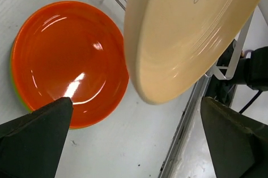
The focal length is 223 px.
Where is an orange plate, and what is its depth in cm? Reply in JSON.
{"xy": [68, 60], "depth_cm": 27.6}
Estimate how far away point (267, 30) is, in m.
0.757
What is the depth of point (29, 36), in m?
0.231
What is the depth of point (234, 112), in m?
0.109
